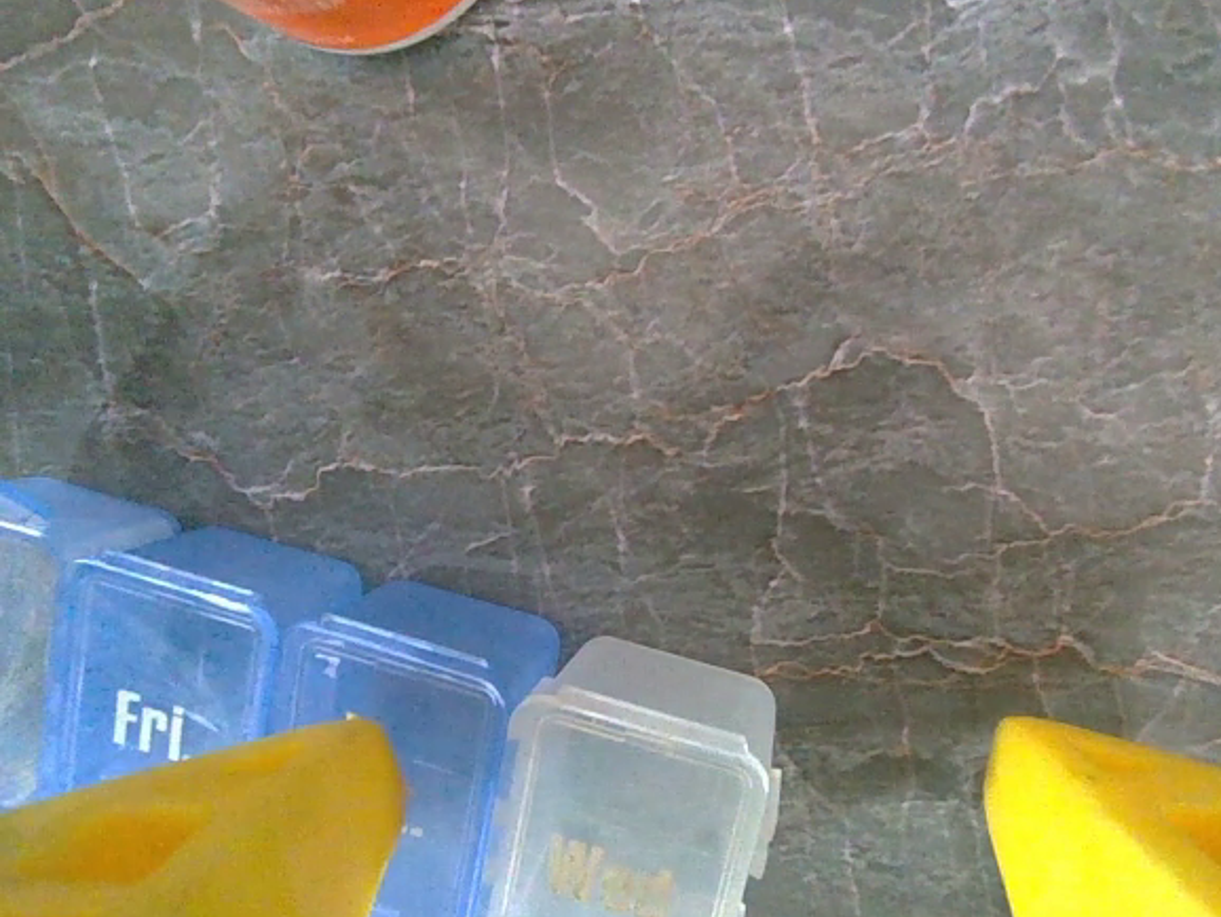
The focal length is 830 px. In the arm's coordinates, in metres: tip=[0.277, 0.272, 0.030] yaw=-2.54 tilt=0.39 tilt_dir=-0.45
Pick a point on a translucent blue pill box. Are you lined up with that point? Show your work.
Translucent blue pill box: at (165, 634)
Going straight down, the gripper lands at: (687, 758)
Offset right in the image ≈ -0.063 m
Offset up in the image ≈ 0.012 m
Image right, in the arm's axes = (cos(yaw), sin(yaw)) = (cos(-2.54), sin(-2.54)) = (-0.824, -0.566)
Image up, in the arm's axes = (-sin(yaw), cos(yaw)) = (0.566, -0.824)
Move = offset right × image right + offset up × image up = -0.063 × (-0.824, -0.566) + 0.012 × (0.566, -0.824) = (0.059, 0.026) m
New position = tip + move = (0.277, 0.272) + (0.059, 0.026) = (0.336, 0.298) m
Distance to move = √(0.059² + 0.026²) = 0.064 m
Lined up (within 0.02 m)? 0.064 ≥ 0.02, so no
